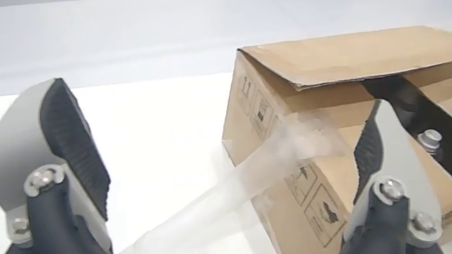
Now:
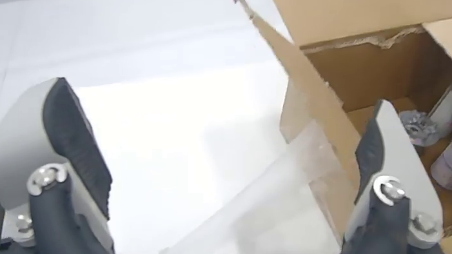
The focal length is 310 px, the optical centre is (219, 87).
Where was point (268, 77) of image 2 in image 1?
[213, 89]
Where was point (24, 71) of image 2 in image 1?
out of view
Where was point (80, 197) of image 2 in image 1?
on the gripper
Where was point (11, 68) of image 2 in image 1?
out of view
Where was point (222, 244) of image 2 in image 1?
out of view
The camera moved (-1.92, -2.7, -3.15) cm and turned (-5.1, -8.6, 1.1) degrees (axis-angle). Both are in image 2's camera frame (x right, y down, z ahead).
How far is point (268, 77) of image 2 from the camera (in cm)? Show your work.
In image 1: (213, 89)
Lens distortion: small
With the camera's turn undone = (213, 89) rotated by (5.1, 8.6, -1.1) degrees = (260, 61)
Disparity in y = 61 - 77 = -16 px
Pixels from centre = 61 - 87 = -26 px
Depth = (focal length × move down - pixels from centre × move ahead) / disparity = (310 × (-2.7) - (-26) × (-3.15)) / (-16) = (-837 - 81.9) / (-16) = -918.9 / (-16) = 57.4 cm
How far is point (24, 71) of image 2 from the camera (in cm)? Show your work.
In image 1: out of view, so can't triangulate
Estimated depth ≈ 151.3 cm
